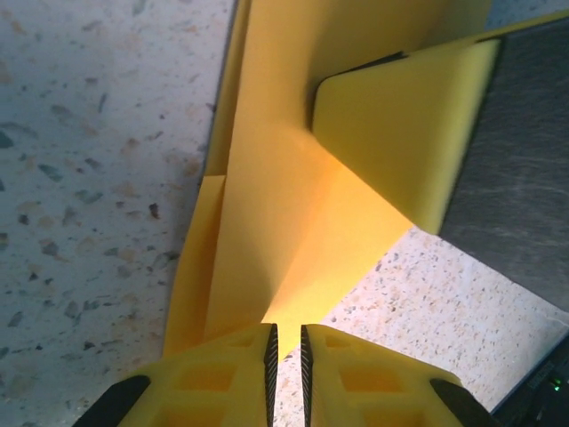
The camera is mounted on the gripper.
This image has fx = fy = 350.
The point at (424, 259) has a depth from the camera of 14.7 cm.
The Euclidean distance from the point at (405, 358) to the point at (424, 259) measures 8.5 cm.
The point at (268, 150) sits 8.6 cm from the camera.
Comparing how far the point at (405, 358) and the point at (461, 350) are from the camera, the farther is the point at (461, 350).
